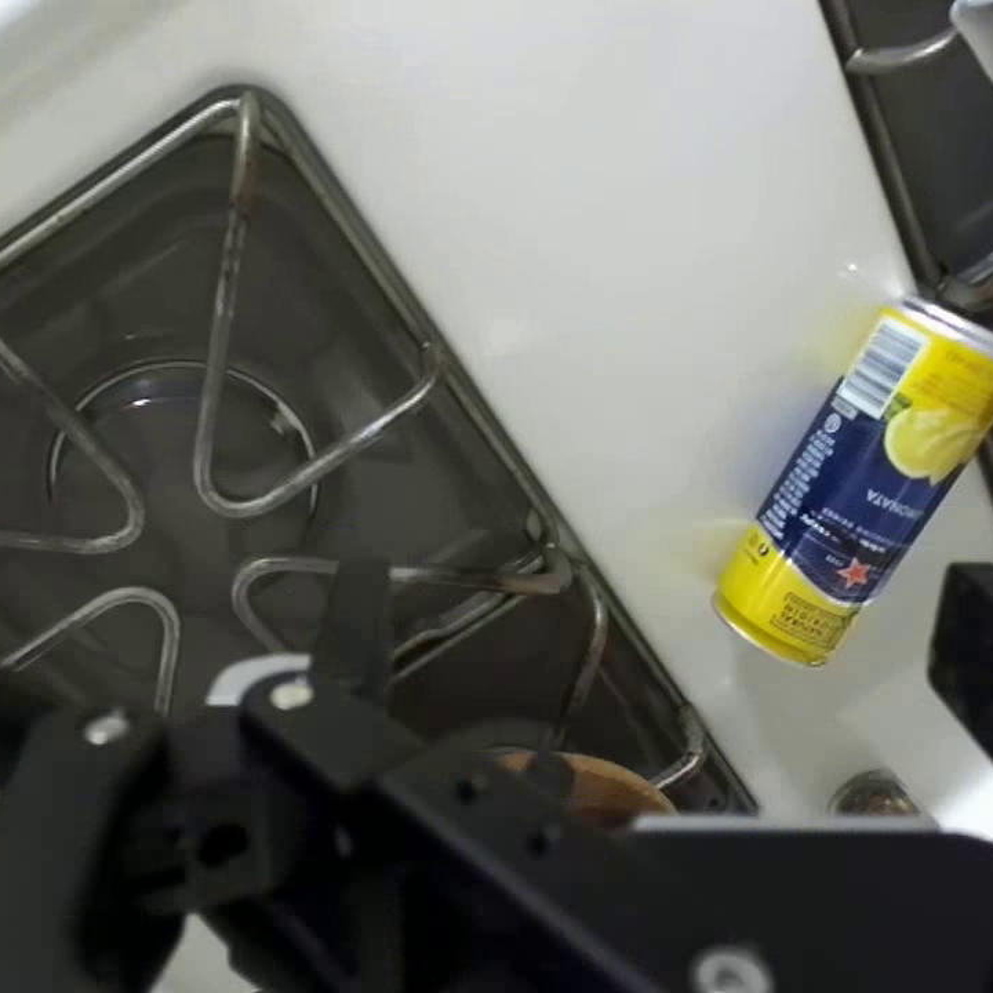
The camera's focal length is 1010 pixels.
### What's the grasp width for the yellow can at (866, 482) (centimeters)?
5.6cm.

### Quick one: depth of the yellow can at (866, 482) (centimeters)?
38.0cm.

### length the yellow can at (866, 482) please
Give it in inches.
5.8in.

